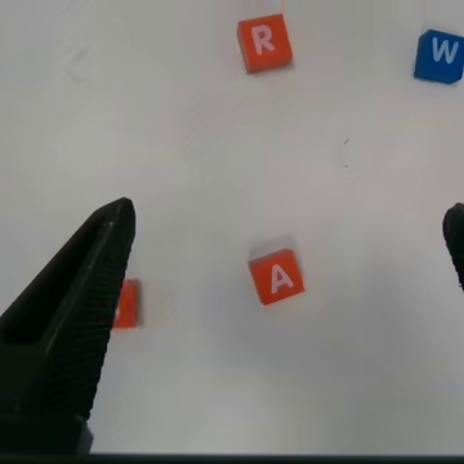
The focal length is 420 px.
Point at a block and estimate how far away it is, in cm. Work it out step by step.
Location: (263, 31)
Edge pixels: (240, 48), (288, 38)
Size in the image = sqrt((288 - 240)**2 + (48 - 38)**2) = 49 px
Physical size ~ 3.1 cm
Depth = focal length * physical size / size in the image = 420 * 3.1 / 49 = 26.6 cm
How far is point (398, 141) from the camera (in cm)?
30.0
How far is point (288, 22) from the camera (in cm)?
28.4
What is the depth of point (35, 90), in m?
0.260
